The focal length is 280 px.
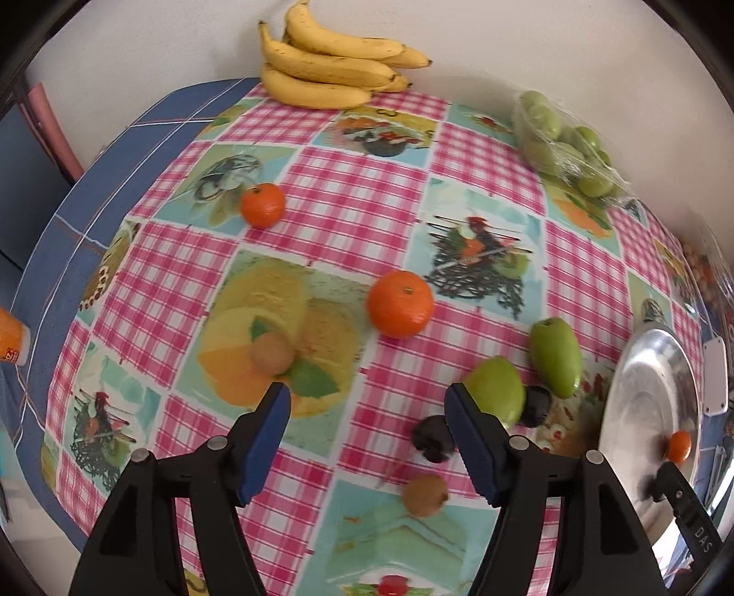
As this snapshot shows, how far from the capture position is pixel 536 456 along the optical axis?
0.211 ft

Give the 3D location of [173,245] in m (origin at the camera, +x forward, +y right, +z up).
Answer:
(0.197, -0.166, 0.060)

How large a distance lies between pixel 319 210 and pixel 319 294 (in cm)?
7.6

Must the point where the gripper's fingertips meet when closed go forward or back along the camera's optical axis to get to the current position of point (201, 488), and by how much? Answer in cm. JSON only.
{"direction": "back", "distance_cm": 7.8}

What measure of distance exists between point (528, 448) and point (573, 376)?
0.113 meters

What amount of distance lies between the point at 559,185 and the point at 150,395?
452 millimetres

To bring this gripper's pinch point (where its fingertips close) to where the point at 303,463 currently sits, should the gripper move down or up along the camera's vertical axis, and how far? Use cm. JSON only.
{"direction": "down", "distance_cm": 5.3}

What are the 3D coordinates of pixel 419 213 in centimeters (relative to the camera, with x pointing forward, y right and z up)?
(21.6, 4.4, 8.2)

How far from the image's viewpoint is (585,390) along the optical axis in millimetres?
168

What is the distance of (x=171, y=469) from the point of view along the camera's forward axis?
0.061 metres

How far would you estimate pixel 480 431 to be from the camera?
0.265 feet

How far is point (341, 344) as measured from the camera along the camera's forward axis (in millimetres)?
176

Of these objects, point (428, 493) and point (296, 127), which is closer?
point (428, 493)

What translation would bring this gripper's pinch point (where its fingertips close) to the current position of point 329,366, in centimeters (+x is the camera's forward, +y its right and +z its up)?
(4.0, -2.2, 0.3)

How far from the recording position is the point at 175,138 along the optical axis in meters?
0.265

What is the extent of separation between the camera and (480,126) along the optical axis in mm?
284

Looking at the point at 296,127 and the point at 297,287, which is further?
the point at 296,127

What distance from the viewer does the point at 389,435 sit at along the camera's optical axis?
156 millimetres

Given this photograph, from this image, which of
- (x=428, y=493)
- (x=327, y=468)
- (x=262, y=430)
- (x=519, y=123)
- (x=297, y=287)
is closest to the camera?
(x=262, y=430)

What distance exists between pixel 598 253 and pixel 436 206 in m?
0.187

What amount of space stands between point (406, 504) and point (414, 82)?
0.472 meters

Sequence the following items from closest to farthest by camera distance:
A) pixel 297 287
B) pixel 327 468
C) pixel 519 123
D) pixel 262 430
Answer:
pixel 262 430, pixel 327 468, pixel 297 287, pixel 519 123

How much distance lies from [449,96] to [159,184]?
39.8 cm

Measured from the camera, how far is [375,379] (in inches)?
6.65

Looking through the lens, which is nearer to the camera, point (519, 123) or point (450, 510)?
point (450, 510)

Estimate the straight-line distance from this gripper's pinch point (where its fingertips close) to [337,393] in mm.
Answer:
40

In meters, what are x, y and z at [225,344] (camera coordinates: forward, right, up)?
(0.171, -0.094, -0.019)
